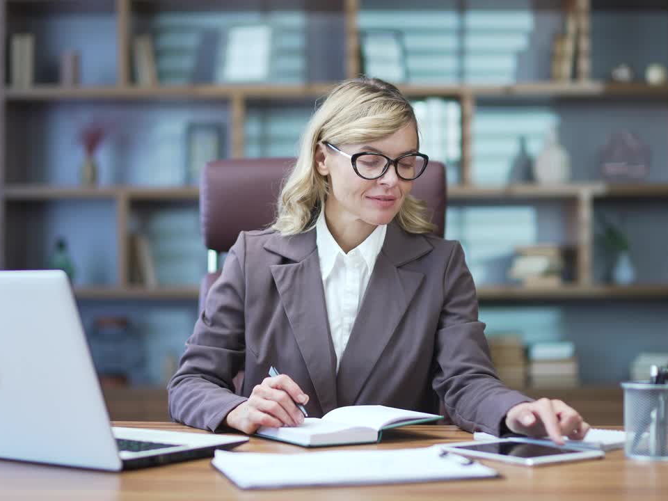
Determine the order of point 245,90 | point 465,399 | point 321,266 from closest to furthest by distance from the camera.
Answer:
1. point 465,399
2. point 321,266
3. point 245,90

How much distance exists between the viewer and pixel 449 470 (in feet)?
3.23

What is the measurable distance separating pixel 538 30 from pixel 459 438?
277cm

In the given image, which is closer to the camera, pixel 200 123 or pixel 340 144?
pixel 340 144

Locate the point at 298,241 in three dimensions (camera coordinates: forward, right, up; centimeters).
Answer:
(175, -7, 2)

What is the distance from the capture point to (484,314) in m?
3.68

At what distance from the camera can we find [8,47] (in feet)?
11.6

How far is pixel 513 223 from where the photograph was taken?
372 centimetres

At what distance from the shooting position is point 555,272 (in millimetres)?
3512

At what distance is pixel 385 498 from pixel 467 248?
2.86m

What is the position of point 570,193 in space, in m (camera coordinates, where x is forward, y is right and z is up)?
(3.50, 0.89, 0.22)

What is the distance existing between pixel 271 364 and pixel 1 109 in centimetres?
228

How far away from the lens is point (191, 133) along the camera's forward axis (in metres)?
3.66

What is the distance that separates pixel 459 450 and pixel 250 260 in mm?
705

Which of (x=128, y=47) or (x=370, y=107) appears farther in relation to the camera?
(x=128, y=47)

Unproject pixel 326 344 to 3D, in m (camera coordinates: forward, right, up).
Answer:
(1.64, -0.01, -0.17)

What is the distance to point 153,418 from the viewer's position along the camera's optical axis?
339 cm

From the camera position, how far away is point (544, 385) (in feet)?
11.4

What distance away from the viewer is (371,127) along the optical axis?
162 cm

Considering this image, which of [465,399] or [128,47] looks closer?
[465,399]

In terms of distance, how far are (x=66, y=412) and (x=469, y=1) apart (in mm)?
3081

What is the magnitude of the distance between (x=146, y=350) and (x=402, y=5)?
1708 millimetres

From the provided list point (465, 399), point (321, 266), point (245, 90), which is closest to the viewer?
point (465, 399)
